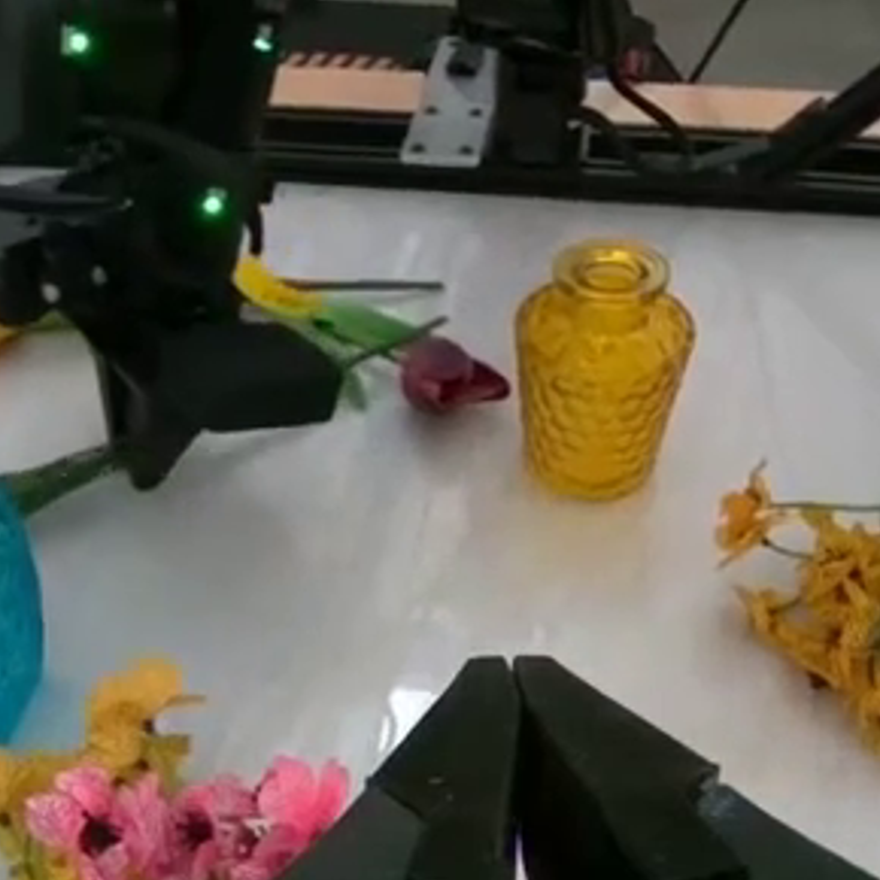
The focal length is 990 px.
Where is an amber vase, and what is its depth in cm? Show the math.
Pixel: (605, 329)
Edge pixels: (605, 241), (605, 499)
Span in the image = 499 - 241 = 258 px
Actual span ~ 10.9 cm
Depth = focal length * actual span / span in the image = 990 * 10.9 / 258 = 41.8 cm
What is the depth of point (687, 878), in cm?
6.1
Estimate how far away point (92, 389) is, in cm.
50.4
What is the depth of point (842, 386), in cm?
49.0
